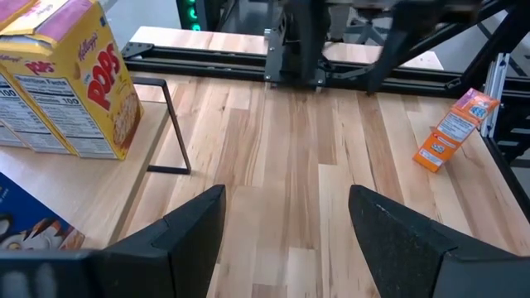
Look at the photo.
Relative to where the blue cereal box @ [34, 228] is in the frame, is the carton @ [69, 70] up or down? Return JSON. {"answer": "up"}
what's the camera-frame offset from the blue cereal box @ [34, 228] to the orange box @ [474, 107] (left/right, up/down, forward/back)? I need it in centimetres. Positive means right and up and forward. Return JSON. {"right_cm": 43.3, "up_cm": 10.9, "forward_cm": 20.5}
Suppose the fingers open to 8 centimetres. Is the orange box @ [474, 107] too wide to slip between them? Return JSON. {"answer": false}
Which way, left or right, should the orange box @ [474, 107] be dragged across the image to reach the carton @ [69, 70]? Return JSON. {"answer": "left"}
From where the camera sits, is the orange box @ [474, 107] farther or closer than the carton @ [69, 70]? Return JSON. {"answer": "farther"}
